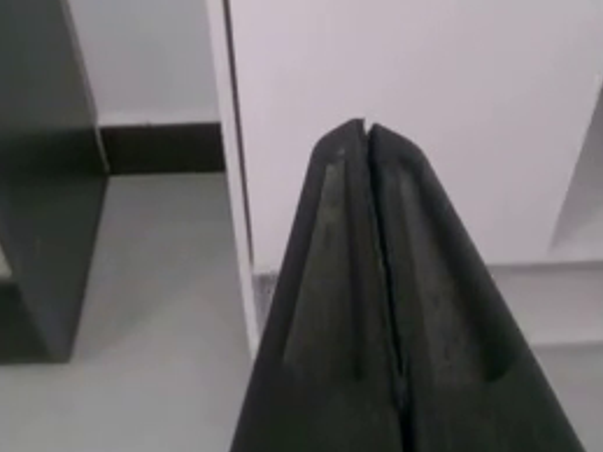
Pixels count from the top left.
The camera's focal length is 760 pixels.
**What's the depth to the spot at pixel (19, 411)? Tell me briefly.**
Its depth is about 72.2 cm.

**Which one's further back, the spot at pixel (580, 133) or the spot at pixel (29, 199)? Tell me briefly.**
The more distant is the spot at pixel (29, 199).

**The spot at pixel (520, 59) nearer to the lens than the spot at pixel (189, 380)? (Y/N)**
Y

